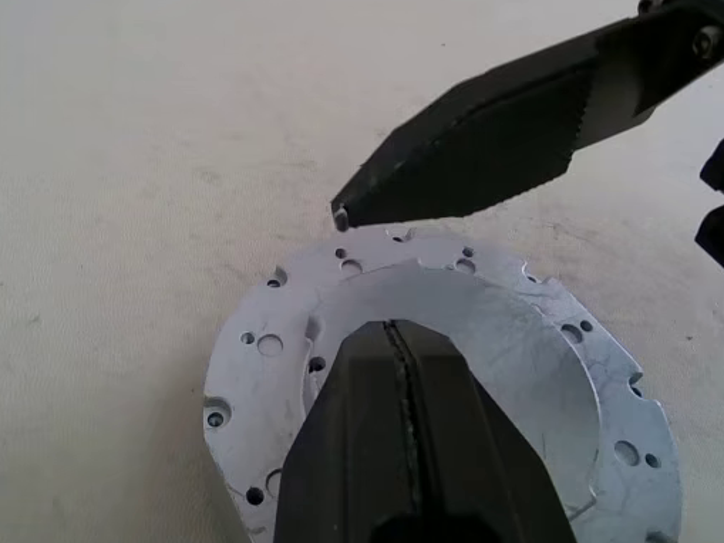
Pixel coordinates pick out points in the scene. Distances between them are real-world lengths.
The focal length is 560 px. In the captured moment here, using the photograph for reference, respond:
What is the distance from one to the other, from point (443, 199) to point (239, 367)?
0.05 m

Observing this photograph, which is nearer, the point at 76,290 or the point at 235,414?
the point at 235,414

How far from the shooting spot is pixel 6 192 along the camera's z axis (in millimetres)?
155

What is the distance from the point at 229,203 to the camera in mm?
174

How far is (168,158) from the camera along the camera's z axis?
180 millimetres

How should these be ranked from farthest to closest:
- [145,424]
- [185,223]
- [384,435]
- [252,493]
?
[185,223], [145,424], [252,493], [384,435]

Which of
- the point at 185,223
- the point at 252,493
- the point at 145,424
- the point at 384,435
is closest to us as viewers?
the point at 384,435

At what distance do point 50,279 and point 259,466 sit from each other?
3.32 inches

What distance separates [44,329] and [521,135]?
0.377ft

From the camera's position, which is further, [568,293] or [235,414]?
[568,293]

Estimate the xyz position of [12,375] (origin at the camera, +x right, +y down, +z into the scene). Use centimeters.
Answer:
(-7.9, 2.4, 12.1)

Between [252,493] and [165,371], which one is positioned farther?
[165,371]

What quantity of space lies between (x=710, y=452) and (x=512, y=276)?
82 millimetres

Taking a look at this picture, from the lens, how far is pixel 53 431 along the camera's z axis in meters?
0.12

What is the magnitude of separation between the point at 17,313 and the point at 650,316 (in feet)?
0.61

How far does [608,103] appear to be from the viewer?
4.31 inches

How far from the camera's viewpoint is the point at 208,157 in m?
0.19

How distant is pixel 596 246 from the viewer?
204mm

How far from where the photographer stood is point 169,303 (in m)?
0.14

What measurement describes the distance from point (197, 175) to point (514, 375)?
0.385 ft

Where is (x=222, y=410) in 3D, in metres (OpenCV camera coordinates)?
(-0.026, 0.025, 0.101)

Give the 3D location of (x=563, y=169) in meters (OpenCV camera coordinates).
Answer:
(0.040, -0.020, 0.116)

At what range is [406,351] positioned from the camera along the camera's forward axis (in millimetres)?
81
